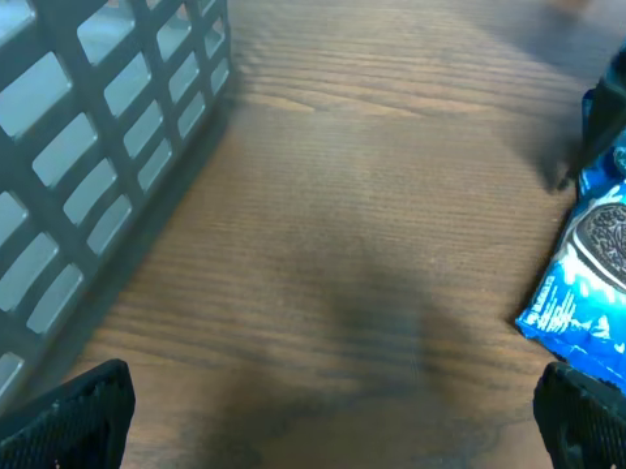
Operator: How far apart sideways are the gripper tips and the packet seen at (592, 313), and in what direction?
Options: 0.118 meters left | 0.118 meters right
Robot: 0.118 meters right
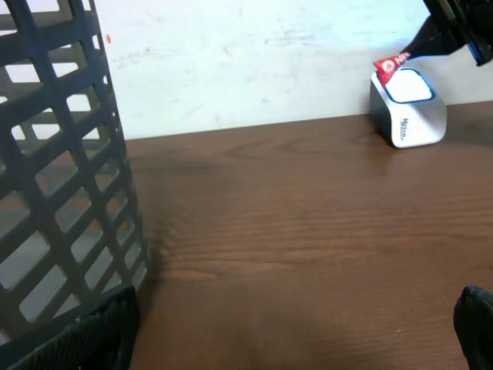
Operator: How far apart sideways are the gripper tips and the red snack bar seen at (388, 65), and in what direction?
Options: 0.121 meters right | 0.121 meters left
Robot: 0.121 meters right
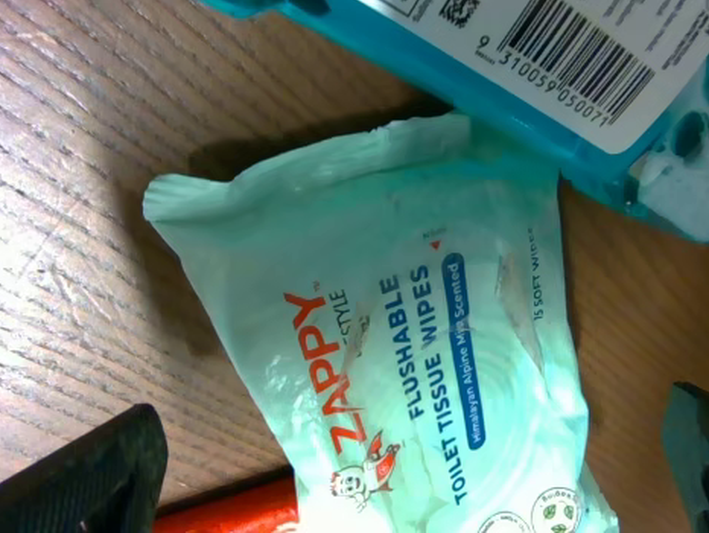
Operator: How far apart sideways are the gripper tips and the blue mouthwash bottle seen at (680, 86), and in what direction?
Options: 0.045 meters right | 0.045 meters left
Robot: 0.045 meters right
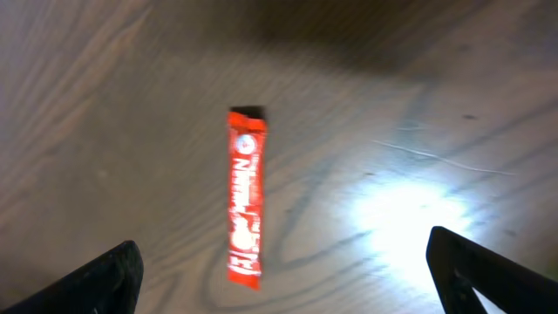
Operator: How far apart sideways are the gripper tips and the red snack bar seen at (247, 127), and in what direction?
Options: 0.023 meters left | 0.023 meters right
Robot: 0.023 meters left
